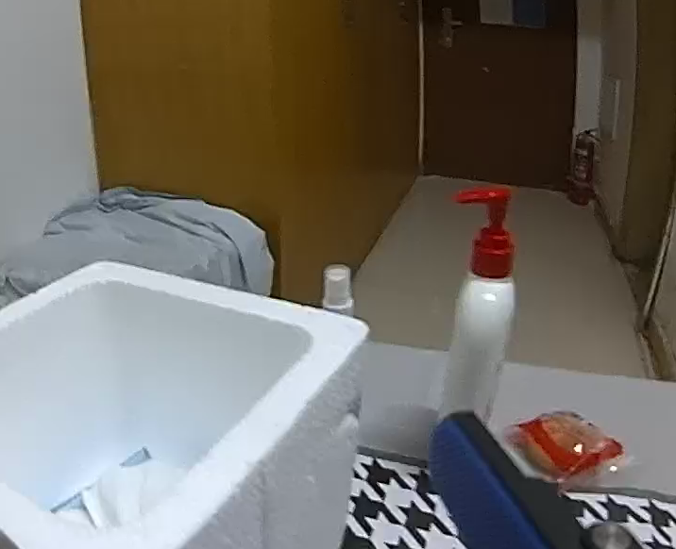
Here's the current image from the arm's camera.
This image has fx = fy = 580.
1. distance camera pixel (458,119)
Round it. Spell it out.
Twelve feet.
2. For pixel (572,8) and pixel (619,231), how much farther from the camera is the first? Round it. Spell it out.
Two feet.
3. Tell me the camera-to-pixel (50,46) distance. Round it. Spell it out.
Four feet.
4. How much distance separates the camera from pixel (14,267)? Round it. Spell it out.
Four feet.
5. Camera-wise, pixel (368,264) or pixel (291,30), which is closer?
Pixel (291,30).
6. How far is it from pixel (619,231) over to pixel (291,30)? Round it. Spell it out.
Seven feet.
